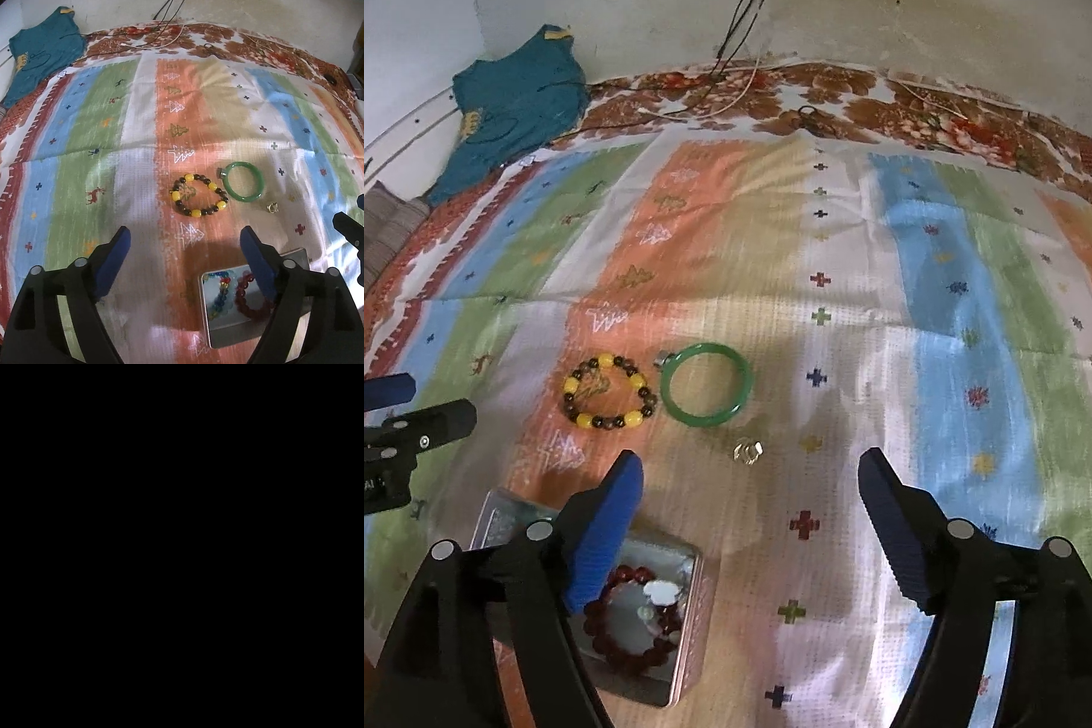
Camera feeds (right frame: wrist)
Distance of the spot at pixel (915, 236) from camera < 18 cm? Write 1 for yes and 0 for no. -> 0
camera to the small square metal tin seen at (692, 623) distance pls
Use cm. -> Approx. 15 cm.
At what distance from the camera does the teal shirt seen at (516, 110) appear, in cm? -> Approx. 64 cm.
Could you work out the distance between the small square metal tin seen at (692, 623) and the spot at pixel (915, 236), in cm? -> Approx. 42 cm.
